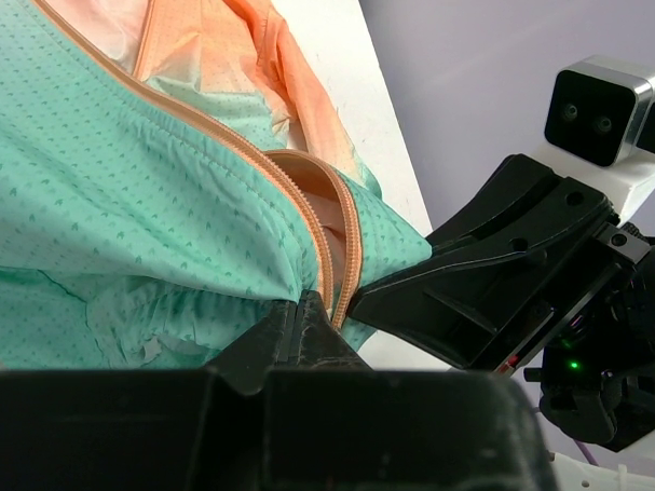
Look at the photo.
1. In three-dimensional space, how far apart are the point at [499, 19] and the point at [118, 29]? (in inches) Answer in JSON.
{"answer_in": 22.2}
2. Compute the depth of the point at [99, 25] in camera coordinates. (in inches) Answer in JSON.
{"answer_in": 13.4}
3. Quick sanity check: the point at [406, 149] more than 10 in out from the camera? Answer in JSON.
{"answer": true}
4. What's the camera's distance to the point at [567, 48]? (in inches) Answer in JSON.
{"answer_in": 24.2}
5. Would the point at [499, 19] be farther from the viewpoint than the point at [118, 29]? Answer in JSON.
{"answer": true}
